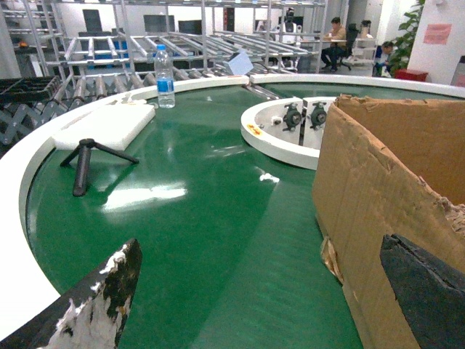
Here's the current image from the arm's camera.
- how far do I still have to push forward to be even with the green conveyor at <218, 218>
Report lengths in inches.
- ~12.7 in
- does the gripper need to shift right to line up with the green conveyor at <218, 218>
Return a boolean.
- false
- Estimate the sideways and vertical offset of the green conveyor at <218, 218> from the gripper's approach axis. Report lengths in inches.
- 1.7 in to the left / 9.3 in down
